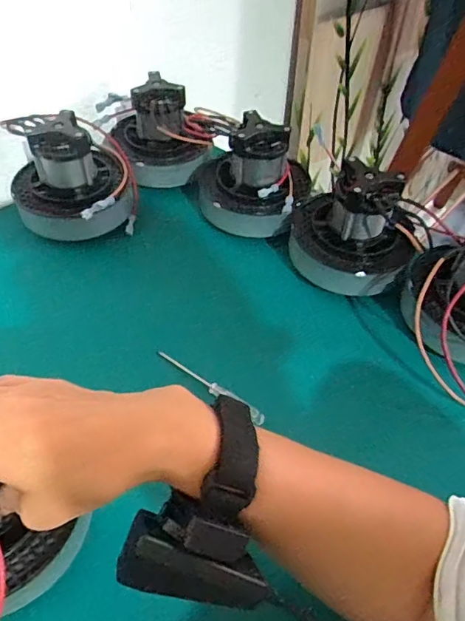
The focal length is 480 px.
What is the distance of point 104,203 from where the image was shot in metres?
0.500

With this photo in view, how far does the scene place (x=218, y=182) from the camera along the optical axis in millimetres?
545

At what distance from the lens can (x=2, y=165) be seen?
1.838 feet

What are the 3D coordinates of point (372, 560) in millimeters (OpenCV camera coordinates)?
(79, 141, 271)

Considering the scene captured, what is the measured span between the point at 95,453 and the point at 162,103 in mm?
446

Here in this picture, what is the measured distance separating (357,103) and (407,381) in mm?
779

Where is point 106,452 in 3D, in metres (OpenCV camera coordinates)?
(-0.060, 0.068, 0.229)

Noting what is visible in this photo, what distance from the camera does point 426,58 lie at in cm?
93.1

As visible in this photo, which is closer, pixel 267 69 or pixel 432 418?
pixel 432 418

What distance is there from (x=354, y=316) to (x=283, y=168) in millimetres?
186

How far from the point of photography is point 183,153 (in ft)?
1.965

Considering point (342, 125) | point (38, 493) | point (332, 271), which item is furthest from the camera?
point (342, 125)

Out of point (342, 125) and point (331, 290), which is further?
point (342, 125)

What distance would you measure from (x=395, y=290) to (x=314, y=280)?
0.082m

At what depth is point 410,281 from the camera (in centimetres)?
46.4

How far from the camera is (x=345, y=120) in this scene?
1042 mm

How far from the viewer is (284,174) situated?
540mm

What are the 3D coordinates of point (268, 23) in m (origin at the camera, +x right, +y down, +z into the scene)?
(0.061, -0.488, 0.816)

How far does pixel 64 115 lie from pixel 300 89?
1.829 feet

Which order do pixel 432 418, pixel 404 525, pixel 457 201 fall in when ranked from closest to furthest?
pixel 404 525, pixel 432 418, pixel 457 201

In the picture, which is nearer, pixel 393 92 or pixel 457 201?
pixel 393 92

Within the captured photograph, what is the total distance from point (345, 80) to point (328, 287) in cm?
64.5

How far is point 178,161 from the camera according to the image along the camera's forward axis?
1.965 ft
